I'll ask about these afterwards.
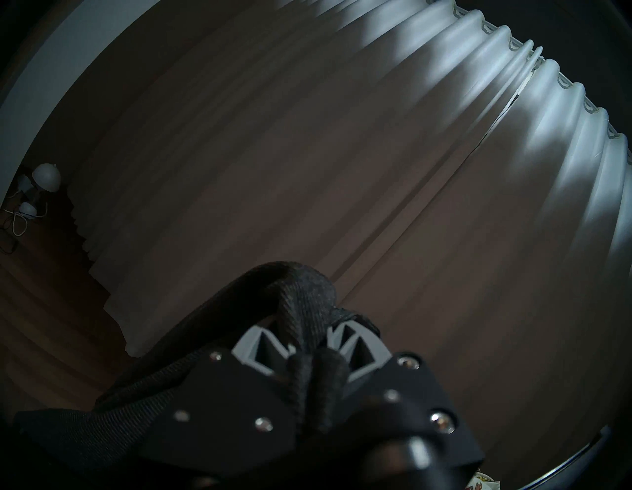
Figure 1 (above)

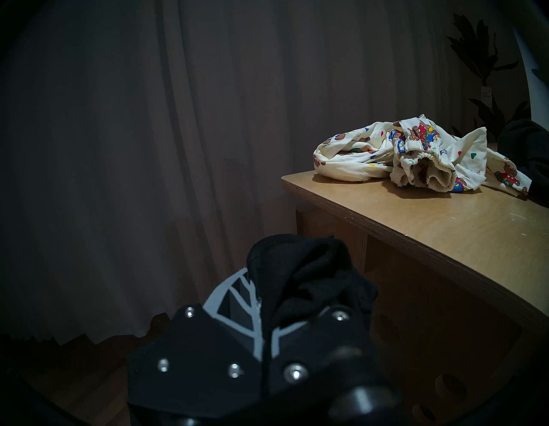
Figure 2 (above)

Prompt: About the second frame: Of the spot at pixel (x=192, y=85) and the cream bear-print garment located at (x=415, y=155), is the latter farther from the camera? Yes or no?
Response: no

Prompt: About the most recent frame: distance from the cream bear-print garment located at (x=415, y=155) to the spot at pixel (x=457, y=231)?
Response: 10.2 cm

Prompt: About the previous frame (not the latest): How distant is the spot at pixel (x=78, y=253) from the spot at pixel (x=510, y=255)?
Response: 209.2 cm

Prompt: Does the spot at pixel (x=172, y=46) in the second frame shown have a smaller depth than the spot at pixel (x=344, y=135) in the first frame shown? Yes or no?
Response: yes

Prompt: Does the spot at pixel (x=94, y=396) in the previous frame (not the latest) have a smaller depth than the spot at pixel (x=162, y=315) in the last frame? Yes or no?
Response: yes

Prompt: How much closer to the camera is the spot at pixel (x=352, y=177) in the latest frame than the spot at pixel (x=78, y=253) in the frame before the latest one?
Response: 79.5 cm

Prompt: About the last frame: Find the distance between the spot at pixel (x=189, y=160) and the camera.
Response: 79.1 cm

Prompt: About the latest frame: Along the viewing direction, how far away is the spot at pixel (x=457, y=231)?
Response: 16.0 cm

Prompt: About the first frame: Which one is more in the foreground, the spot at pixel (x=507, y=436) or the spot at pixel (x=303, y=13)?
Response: the spot at pixel (x=507, y=436)

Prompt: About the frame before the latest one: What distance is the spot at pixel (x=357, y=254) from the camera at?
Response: 94.0 cm

